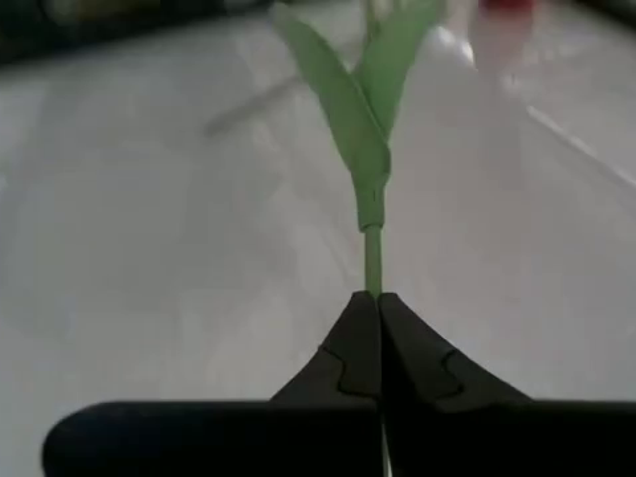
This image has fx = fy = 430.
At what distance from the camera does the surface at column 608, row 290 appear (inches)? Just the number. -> 8.4
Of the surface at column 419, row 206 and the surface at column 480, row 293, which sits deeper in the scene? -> surface at column 419, row 206
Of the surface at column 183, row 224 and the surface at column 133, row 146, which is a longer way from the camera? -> surface at column 133, row 146
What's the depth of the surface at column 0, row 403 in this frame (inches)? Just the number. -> 8.0
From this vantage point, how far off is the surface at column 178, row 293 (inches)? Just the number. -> 9.3
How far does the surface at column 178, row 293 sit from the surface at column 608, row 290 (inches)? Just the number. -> 9.0
